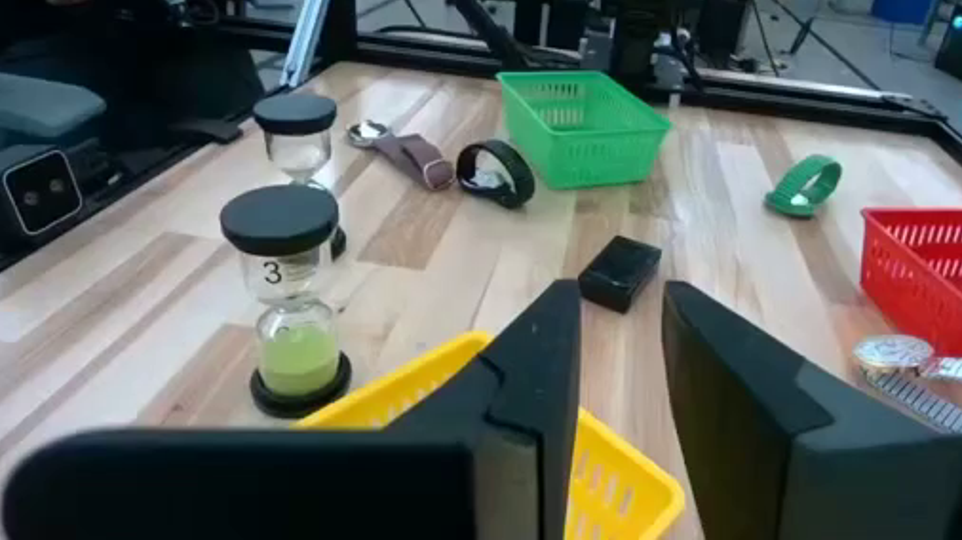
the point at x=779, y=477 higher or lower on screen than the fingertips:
lower
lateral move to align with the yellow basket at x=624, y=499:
0.011 m right
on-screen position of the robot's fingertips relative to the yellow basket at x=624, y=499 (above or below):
above
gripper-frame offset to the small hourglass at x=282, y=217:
0.125 m left, 0.040 m down, 0.137 m forward
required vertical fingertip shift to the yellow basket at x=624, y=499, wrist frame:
0.121 m down
